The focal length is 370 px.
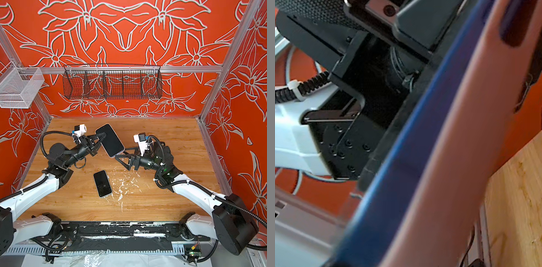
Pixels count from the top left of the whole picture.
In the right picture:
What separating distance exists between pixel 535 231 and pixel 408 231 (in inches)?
20.53

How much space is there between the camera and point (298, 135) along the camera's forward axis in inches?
12.89

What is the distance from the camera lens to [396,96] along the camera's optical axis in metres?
0.292

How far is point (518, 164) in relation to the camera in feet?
2.239

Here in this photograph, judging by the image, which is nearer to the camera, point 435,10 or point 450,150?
point 450,150

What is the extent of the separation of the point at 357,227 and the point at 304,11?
0.219 meters

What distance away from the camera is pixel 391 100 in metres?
0.291

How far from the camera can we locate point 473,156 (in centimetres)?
6.3

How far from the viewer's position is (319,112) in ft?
1.043

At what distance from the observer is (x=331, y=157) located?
12.73 inches

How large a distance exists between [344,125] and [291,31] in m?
0.070

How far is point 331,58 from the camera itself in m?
0.287

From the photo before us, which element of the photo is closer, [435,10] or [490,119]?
[490,119]

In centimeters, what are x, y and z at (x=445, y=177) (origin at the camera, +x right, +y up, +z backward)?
(0.6, -0.6, -6.2)

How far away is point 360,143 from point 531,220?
13.92 inches

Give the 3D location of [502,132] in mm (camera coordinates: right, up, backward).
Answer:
(16, 0, -65)
